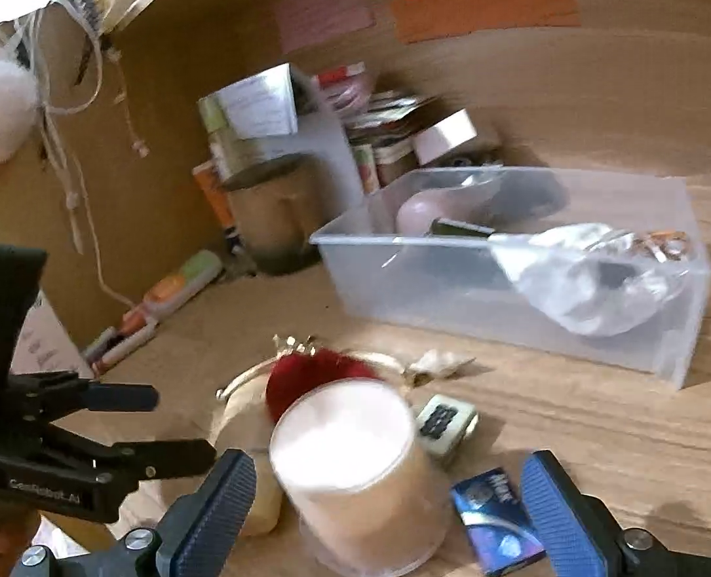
So is pixel 243,333 further from the camera than 20 cm, would you say? Reply YES or NO.
YES
Give me the depth of pixel 460,74. I need it in centimetres. Number only.
41.2
closest to cam between pixel 124,520 and pixel 236,137?
pixel 124,520
